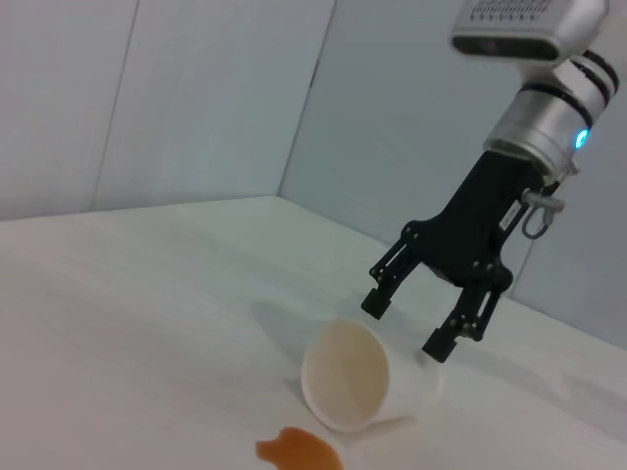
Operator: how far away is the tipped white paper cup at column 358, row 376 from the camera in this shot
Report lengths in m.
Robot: roughly 0.399 meters
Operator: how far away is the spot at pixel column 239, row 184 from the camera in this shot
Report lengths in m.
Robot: roughly 0.869 meters
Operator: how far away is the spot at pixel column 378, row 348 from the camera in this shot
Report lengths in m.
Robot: roughly 0.394 meters
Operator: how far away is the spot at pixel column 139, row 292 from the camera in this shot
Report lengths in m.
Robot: roughly 0.472 meters
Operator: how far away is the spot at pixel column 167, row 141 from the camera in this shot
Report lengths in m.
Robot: roughly 0.696 meters
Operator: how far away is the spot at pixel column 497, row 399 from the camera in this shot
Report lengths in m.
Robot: roughly 0.522 meters
